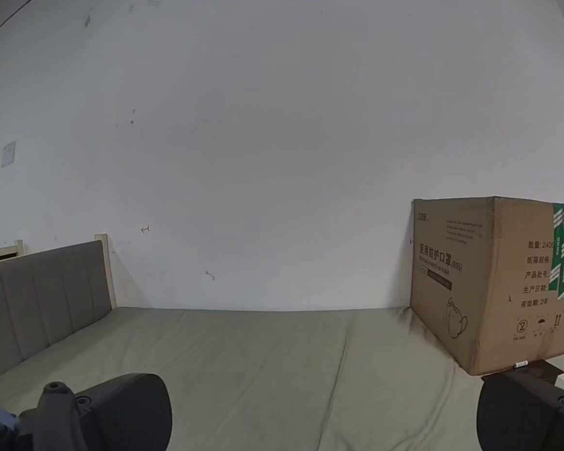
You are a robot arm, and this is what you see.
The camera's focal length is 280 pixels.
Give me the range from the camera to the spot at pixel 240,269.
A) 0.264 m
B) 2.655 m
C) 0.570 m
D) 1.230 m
D
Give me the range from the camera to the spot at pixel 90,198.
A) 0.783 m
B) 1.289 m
B
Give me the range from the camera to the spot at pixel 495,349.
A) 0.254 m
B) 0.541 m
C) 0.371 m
B
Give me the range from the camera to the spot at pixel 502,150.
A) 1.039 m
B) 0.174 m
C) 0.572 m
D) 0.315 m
A
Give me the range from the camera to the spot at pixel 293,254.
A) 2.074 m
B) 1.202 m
B
